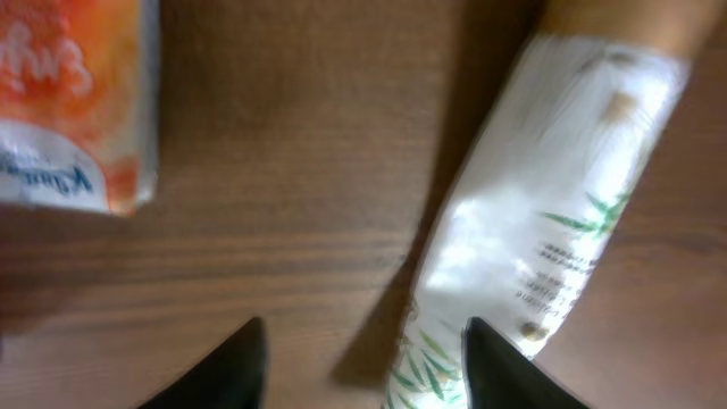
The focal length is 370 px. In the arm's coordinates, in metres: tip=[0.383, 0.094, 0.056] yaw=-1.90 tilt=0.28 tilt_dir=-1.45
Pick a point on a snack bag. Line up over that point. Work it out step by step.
Snack bag: at (80, 50)
Going straight down, the gripper lands at: (322, 242)
Offset right in the picture ≈ -0.063 m
Offset up in the picture ≈ 0.069 m
Picture right, in the arm's axes = (cos(yaw), sin(yaw)) = (cos(-1.90), sin(-1.90)) = (-0.323, -0.946)
Picture up, in the arm's axes = (-sin(yaw), cos(yaw)) = (0.946, -0.323)
Move = offset right × picture right + offset up × picture up = -0.063 × (-0.323, -0.946) + 0.069 × (0.946, -0.323) = (0.086, 0.037) m
Goal = tip + move = (0.383, 0.094) + (0.086, 0.037) = (0.469, 0.131) m
Length of the move = √(0.086² + 0.037²) = 0.094 m
Already lined up (within 0.02 m)? 0.094 ≥ 0.02, so no
